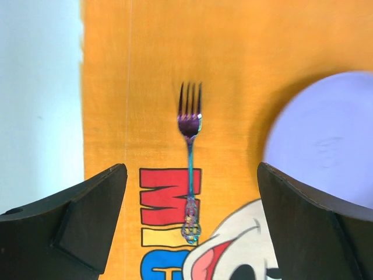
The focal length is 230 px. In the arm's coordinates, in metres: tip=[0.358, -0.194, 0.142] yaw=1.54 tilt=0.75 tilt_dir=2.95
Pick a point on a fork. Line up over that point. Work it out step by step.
Fork: at (190, 169)
Where the gripper would land: (176, 143)
Offset right in the picture ≈ 0.017 m
Offset up in the picture ≈ -0.031 m
Picture right, in the arm's axes = (cos(yaw), sin(yaw)) = (cos(1.54), sin(1.54)) = (0.031, 1.000)
Picture up, in the arm's axes = (-sin(yaw), cos(yaw)) = (-1.000, 0.031)
Move = offset right × picture right + offset up × picture up = 0.017 × (0.031, 1.000) + (-0.031) × (-1.000, 0.031) = (0.032, 0.016) m
Goal = tip + move = (0.358, -0.194) + (0.032, 0.016) = (0.390, -0.178) m
Distance to move = √(0.032² + 0.016²) = 0.036 m
Lined up already (within 0.02 m)? 0.036 ≥ 0.02, so no
